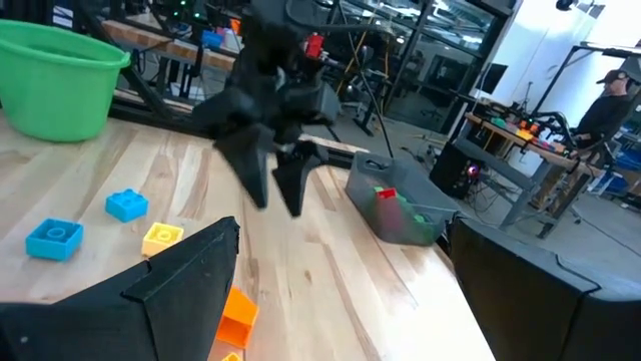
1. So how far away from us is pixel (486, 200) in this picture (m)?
3.642 metres
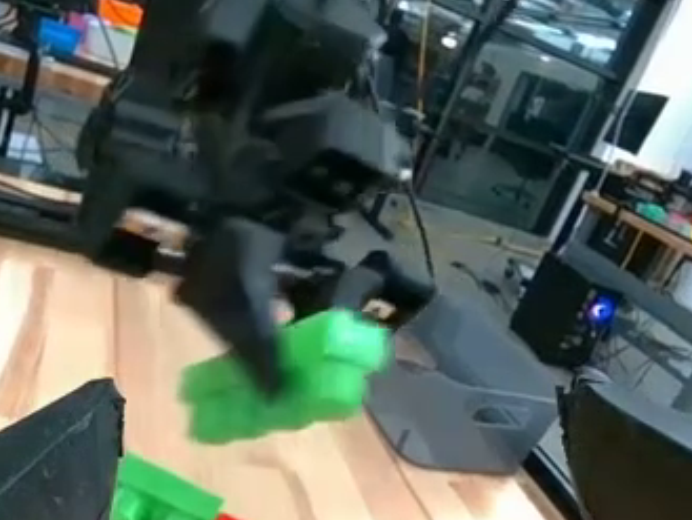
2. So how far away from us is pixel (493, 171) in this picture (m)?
5.888 metres
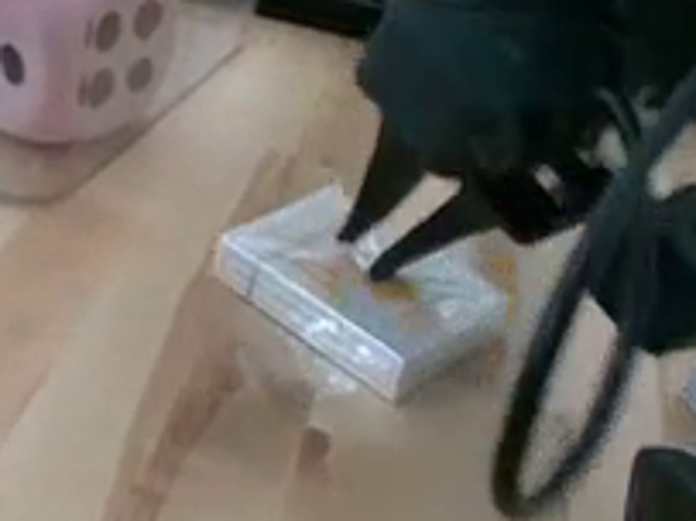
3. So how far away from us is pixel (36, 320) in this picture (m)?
0.384 metres
